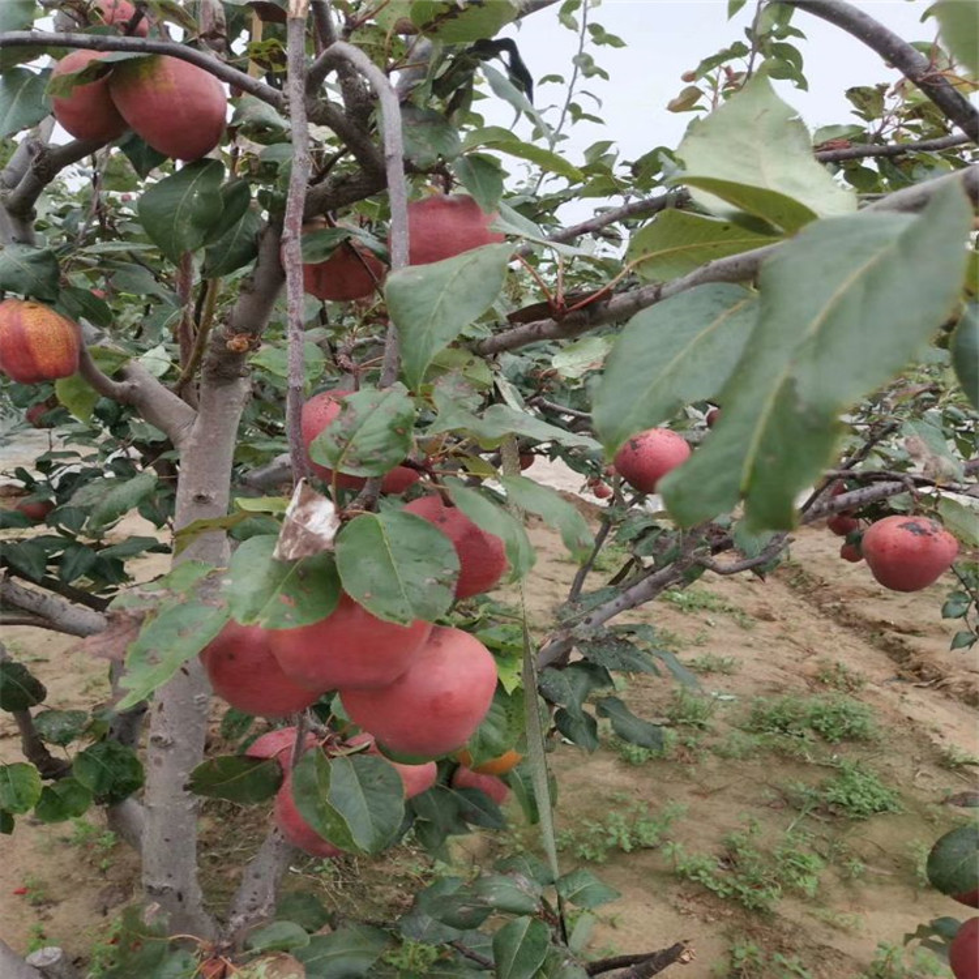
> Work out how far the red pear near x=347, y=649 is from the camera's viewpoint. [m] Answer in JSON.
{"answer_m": 0.634}
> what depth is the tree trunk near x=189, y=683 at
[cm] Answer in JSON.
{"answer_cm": 102.4}
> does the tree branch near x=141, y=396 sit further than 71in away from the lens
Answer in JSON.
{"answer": false}
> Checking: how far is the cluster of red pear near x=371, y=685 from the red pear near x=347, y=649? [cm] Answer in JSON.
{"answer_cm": 3.7}
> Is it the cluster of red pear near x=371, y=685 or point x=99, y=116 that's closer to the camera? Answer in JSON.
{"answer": "cluster of red pear near x=371, y=685"}
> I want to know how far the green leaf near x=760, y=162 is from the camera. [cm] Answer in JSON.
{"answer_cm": 57.2}
